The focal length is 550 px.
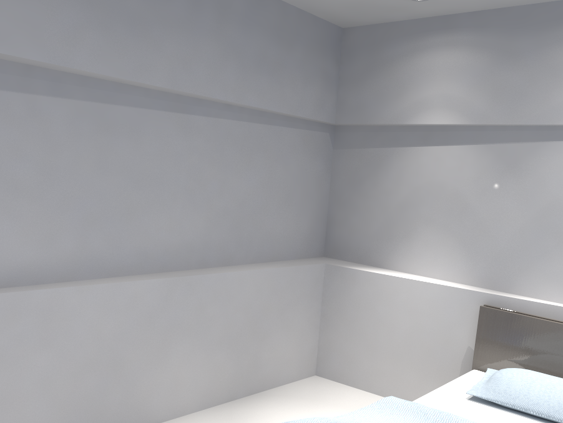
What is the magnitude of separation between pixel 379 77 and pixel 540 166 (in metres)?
1.34

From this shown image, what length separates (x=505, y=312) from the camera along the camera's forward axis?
11.3 feet

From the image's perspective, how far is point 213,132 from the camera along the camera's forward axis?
3630 mm

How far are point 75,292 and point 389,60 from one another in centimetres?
273

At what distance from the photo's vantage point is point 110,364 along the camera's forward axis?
3.08 meters

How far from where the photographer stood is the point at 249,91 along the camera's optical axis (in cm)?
368

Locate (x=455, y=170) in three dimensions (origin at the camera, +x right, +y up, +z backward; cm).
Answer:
(122, 29, -390)

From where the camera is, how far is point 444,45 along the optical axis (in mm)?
3868

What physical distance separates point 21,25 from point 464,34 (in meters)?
2.74

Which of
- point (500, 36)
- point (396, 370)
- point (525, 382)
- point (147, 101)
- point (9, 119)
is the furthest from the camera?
point (396, 370)

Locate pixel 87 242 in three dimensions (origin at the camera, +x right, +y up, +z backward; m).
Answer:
(-1.06, -0.17, -3.04)

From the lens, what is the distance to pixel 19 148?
2726mm

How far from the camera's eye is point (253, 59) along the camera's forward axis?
3675 mm

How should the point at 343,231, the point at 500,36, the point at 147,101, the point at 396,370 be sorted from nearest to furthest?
the point at 147,101 < the point at 500,36 < the point at 396,370 < the point at 343,231

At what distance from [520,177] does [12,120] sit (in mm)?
3004

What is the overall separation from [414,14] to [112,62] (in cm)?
217

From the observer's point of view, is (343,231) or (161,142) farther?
(343,231)

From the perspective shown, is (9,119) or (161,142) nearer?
(9,119)

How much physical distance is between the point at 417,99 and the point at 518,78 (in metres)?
0.70

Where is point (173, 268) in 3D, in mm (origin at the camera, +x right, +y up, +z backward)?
(-685, -360, -3499)

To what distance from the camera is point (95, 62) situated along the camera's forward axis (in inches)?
111

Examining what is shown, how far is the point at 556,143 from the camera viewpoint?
3.46 metres

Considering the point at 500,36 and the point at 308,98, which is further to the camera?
the point at 308,98
